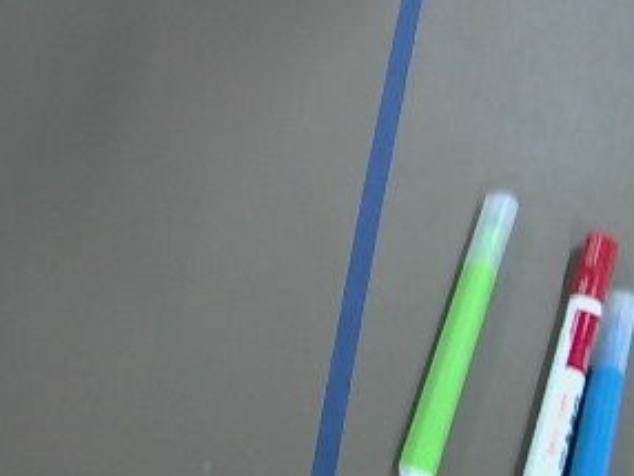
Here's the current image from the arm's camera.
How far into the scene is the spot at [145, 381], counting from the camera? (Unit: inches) 17.0
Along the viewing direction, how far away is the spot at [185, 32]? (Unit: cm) 47.3
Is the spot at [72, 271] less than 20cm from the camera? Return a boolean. false
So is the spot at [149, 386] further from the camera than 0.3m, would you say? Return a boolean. true
